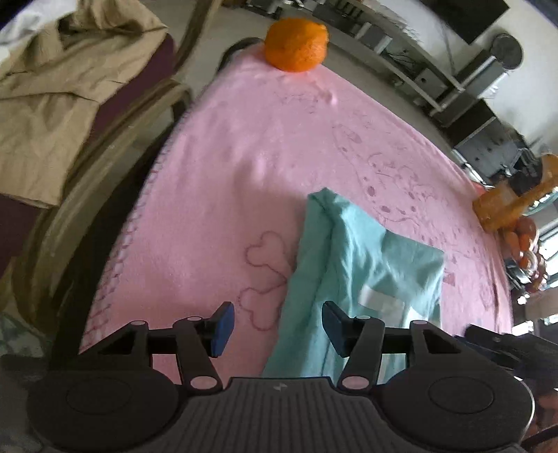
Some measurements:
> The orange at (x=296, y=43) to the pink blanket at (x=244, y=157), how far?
Approximately 21.2 centimeters.
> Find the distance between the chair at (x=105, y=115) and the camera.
It's roughly 14.0 centimeters from the lens.
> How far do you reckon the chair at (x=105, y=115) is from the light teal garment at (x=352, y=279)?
I get 22.8 centimeters.
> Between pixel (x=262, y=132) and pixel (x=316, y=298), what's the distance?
That's roughly 17.5 centimeters.
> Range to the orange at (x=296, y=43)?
Depth: 27.7 centimeters.
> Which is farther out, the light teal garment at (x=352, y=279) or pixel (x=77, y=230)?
Looks like the light teal garment at (x=352, y=279).
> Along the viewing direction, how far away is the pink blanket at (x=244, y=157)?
The camera is 22.3 centimeters from the pink blanket at (x=244, y=157).
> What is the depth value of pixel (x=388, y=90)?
Around 169.6 centimeters.
